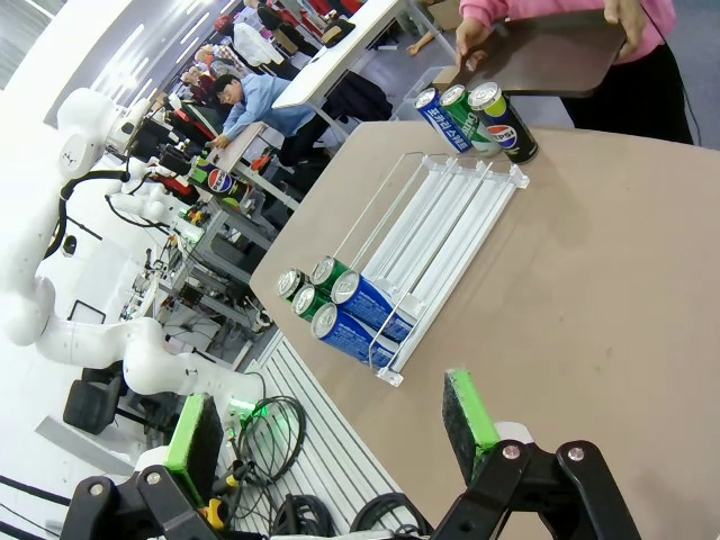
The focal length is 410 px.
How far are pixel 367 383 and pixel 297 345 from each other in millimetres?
236

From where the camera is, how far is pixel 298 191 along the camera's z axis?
10.018 feet

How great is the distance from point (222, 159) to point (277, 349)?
191.2cm

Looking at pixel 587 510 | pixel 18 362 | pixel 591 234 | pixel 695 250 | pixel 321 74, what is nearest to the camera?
pixel 587 510

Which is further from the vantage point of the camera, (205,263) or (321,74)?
(205,263)

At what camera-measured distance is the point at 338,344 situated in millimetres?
552

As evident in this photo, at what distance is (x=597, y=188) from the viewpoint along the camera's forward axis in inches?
19.35

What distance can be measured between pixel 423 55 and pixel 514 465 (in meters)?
3.96

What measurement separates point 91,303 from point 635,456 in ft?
10.10

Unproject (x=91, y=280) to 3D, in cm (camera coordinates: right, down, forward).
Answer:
(-192.0, 0.5, 248.4)

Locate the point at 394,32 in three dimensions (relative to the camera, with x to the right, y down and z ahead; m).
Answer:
(0.408, -3.002, 4.316)

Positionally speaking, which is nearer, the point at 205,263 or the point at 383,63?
the point at 205,263

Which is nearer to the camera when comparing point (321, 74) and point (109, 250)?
point (321, 74)

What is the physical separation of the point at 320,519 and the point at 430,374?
424 millimetres

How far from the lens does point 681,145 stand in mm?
409

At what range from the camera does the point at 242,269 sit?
9.782 feet

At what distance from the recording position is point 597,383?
381mm

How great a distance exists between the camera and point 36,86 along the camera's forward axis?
9.398ft

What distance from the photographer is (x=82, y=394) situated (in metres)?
2.80

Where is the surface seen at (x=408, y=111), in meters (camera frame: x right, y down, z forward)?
(0.367, -1.278, 2.922)

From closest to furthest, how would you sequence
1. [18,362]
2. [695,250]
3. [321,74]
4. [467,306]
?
[695,250] < [467,306] < [321,74] < [18,362]

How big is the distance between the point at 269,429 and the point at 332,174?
70.9cm

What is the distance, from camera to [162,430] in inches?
120.67
